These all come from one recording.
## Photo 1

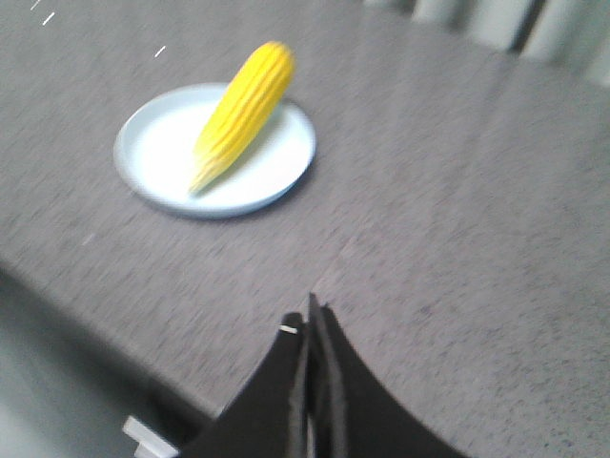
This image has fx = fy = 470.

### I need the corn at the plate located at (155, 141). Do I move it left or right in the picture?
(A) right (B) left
(B) left

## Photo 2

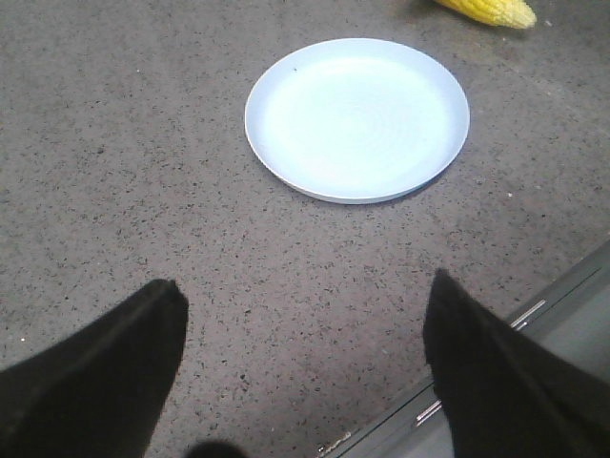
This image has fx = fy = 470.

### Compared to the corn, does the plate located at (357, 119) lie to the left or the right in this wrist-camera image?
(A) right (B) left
(B) left

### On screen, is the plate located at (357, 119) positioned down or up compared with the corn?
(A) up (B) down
(B) down

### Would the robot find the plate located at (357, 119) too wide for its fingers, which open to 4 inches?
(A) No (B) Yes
(B) Yes

